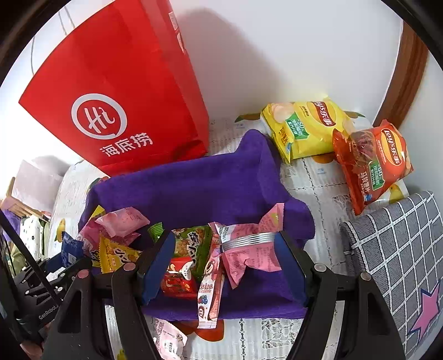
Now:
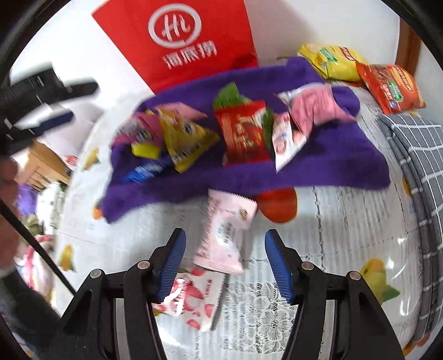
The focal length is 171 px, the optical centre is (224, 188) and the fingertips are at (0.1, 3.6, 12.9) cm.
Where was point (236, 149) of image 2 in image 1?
[169, 291]
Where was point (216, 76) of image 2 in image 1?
[157, 170]
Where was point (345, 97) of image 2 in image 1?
[298, 222]
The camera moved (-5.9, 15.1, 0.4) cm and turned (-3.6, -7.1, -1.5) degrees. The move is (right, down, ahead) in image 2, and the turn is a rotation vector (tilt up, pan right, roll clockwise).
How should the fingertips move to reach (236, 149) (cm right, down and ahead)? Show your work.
Same point in image 1: (169, 291)
Lens distortion: too large to triangulate
Depth ≈ 17.8 cm
Right of the camera = (x − centre x) × depth / focal length = (236 − 224) × 17.8 / 171 = 1.2 cm
Down from the camera = (y − centre y) × depth / focal length = (149 − 188) × 17.8 / 171 = -4.1 cm
Offset = (right, down, depth) − fingertips = (1.2, -4.1, 17.8) − (0.1, 3.6, 12.9) = (1.1, -7.7, 4.9) cm
Between the fingers? no
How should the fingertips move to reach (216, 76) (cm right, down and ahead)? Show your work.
Same point in image 1: (157, 170)
Lens distortion: too large to triangulate
Depth ≈ 25.2 cm
Right of the camera ≈ -1.3 cm
Down from the camera ≈ -19.7 cm
Offset = (right, down, depth) − fingertips = (-1.3, -19.7, 25.2) − (0.1, 3.6, 12.9) = (-1.4, -23.3, 12.3) cm
Between the fingers? no
